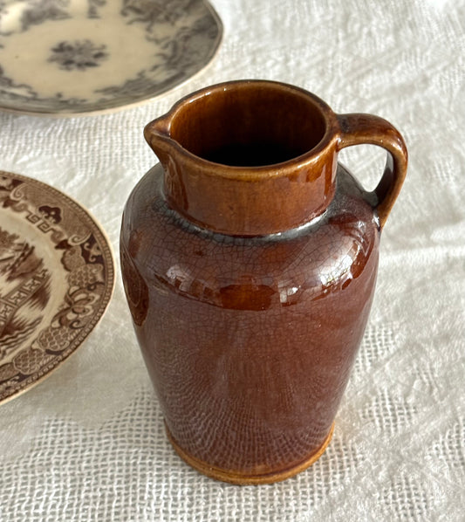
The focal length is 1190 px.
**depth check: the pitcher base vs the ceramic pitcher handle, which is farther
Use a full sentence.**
Of the pair the pitcher base and the ceramic pitcher handle, the one farther out is the pitcher base.

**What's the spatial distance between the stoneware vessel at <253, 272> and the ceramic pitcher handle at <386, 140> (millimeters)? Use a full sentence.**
The estimated distance from the ceramic pitcher handle at <386, 140> to the stoneware vessel at <253, 272> is 80 mm.

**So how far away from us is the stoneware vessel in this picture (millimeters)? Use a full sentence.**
Looking through the camera, the stoneware vessel is about 491 mm away.

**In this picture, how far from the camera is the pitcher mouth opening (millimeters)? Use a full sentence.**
The distance between the lens and the pitcher mouth opening is 534 mm.

